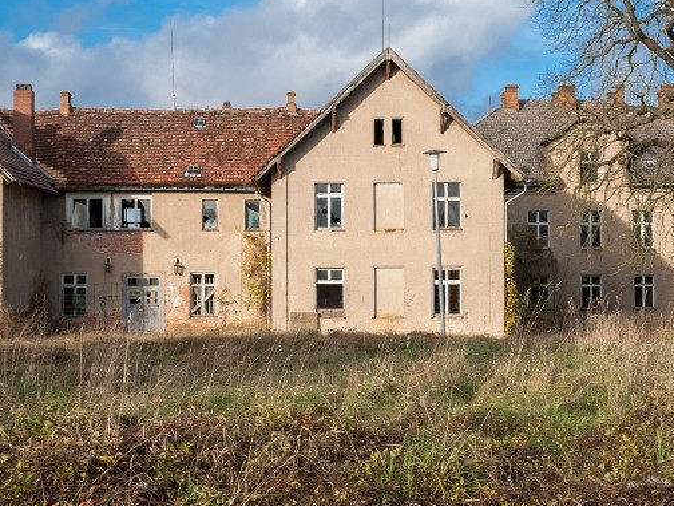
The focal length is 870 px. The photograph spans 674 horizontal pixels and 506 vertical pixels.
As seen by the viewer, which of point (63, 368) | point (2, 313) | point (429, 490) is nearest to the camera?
point (429, 490)

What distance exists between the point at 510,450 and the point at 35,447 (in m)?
3.88

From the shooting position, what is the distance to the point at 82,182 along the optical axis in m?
29.9

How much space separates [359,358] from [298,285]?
458 inches

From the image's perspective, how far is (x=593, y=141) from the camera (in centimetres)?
2344

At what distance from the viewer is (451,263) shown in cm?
2661

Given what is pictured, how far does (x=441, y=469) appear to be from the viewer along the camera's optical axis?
683 cm

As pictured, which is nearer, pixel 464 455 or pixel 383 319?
pixel 464 455

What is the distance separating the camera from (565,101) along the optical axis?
114 feet

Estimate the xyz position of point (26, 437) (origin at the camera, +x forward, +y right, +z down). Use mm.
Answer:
(7587, -2618, 1554)

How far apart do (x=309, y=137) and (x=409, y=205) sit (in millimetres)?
3718

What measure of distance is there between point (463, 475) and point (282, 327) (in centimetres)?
1997

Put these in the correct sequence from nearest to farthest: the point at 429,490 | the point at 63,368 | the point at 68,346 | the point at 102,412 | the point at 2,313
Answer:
the point at 429,490 < the point at 102,412 < the point at 63,368 < the point at 68,346 < the point at 2,313

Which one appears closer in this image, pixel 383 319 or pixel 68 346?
pixel 68 346

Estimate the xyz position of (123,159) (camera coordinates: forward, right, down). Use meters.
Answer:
(30.71, -7.36, -3.24)

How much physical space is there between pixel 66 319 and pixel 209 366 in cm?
1712

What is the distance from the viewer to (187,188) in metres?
29.8

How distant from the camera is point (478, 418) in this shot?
27.6ft

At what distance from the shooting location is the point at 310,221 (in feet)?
87.7

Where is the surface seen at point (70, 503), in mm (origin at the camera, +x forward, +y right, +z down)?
(6290, -1865, 1761)

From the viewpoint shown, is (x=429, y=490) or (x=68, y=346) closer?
(x=429, y=490)

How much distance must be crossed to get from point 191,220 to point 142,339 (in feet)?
33.0

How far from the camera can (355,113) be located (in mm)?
26666
